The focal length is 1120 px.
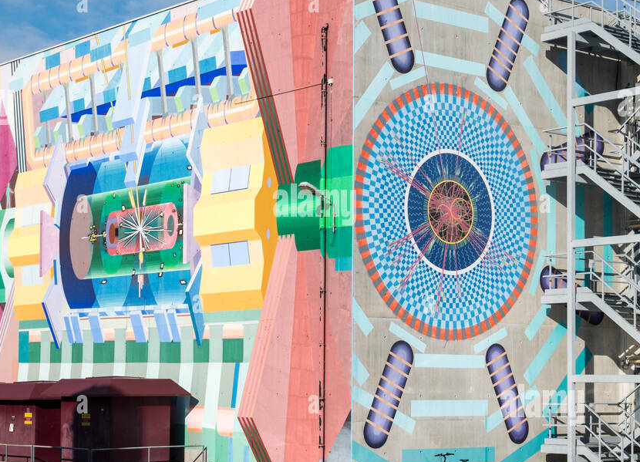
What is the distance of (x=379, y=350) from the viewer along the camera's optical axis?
24735 millimetres

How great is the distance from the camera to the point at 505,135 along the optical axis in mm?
27684

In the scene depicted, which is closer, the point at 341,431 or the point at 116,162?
the point at 341,431

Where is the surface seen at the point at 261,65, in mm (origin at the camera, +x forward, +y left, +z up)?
(26966, 1395, 3972)

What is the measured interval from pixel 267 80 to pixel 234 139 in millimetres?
1752

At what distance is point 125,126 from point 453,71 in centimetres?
954

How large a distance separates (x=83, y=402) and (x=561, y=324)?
12003mm

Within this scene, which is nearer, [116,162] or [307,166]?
[307,166]

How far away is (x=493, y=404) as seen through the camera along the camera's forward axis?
26642 millimetres

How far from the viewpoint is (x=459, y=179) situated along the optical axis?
26590mm

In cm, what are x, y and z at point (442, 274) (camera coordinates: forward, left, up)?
(2601, -283, -100)

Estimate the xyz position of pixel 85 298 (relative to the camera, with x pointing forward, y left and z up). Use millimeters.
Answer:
(31766, 6622, -1898)

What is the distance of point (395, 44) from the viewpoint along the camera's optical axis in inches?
1010

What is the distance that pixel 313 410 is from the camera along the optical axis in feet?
81.4

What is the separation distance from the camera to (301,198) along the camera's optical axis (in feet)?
84.6

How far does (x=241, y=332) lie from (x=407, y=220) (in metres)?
4.91

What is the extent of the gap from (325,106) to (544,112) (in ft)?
21.6

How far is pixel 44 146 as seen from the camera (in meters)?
33.8

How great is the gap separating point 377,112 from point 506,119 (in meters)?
4.19

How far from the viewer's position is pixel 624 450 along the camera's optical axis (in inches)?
1070

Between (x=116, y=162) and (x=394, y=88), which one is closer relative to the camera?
(x=394, y=88)
